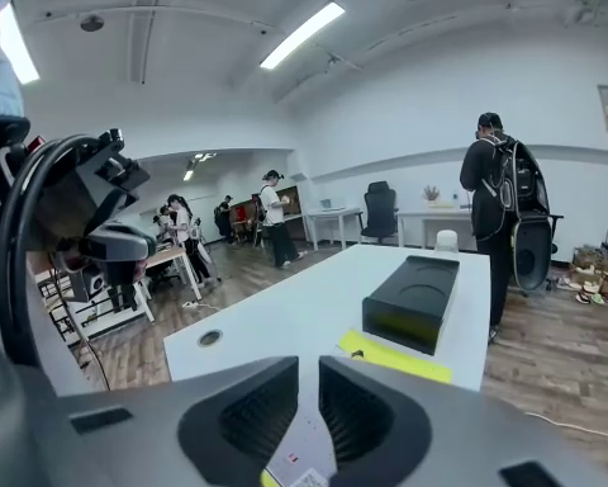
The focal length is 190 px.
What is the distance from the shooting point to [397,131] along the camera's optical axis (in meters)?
2.488

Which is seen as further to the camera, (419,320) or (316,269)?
(316,269)

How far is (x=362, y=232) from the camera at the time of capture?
2882mm

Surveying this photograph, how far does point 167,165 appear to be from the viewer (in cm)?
501.8

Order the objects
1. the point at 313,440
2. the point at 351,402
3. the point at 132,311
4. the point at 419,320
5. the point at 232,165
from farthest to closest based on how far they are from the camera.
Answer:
the point at 232,165, the point at 132,311, the point at 419,320, the point at 313,440, the point at 351,402

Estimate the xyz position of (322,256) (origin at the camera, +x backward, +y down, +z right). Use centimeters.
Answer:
(-338.2, 23.5, 32.8)

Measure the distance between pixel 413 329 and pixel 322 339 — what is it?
0.171 meters

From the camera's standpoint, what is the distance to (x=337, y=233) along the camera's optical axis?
4021 mm

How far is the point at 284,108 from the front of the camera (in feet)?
11.542

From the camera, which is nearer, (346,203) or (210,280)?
(210,280)

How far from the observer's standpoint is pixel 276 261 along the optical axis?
3258 millimetres

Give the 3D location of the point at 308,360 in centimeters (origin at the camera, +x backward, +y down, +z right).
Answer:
(-29.5, 20.3, 0.8)

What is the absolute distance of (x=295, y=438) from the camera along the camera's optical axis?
15.9cm

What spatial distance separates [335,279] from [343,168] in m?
3.150

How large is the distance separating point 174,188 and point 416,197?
6.327 m

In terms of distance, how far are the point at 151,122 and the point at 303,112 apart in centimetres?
269.1

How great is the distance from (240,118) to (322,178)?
1.906 m

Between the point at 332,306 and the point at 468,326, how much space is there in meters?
0.304

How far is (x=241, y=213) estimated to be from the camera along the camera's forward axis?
5963 millimetres

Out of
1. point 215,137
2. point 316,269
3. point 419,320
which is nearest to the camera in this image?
point 419,320

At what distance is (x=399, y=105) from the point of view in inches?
91.37

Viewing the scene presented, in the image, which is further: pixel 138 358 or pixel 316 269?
pixel 138 358

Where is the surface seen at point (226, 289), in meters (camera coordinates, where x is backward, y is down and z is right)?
(-2.597, 0.657, -1.131)
